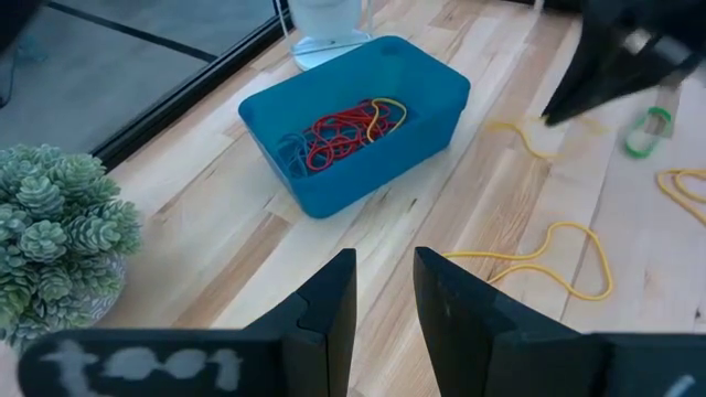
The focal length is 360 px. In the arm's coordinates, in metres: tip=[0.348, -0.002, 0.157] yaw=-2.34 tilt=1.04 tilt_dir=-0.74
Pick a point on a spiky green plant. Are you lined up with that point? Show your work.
Spiky green plant: at (55, 236)
Where the gripper would land, going straight down: (383, 389)
Offset right in the image ≈ -0.182 m
Offset up in the image ≈ 0.057 m
Image right, in the arm's axes = (cos(yaw), sin(yaw)) = (cos(-2.34), sin(-2.34)) = (-0.696, -0.718)
Image up, in the arm's axes = (-sin(yaw), cos(yaw)) = (0.718, -0.696)
Move = offset right × image right + offset up × image up = -0.182 × (-0.696, -0.718) + 0.057 × (0.718, -0.696) = (0.168, 0.091) m
Target = tip + move = (0.348, -0.002) + (0.168, 0.091) = (0.516, 0.089) m
Length of the move = √(0.168² + 0.091²) = 0.191 m
Lined up (within 0.02 m)? 0.191 ≥ 0.02, so no
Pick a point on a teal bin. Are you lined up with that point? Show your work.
Teal bin: at (353, 122)
Where the gripper would land, going straight down: (383, 389)
Offset right in the image ≈ -0.021 m
Offset up in the image ≈ 0.256 m
Image right, in the arm's axes = (cos(yaw), sin(yaw)) = (cos(-2.34), sin(-2.34)) = (-0.696, -0.718)
Image up, in the arm's axes = (-sin(yaw), cos(yaw)) = (0.718, -0.696)
Move = offset right × image right + offset up × image up = -0.021 × (-0.696, -0.718) + 0.256 × (0.718, -0.696) = (0.198, -0.163) m
Target = tip + move = (0.348, -0.002) + (0.198, -0.163) = (0.546, -0.165) m
Length of the move = √(0.198² + (-0.163)²) = 0.256 m
Lined up (within 0.02 m)? 0.256 ≥ 0.02, so no
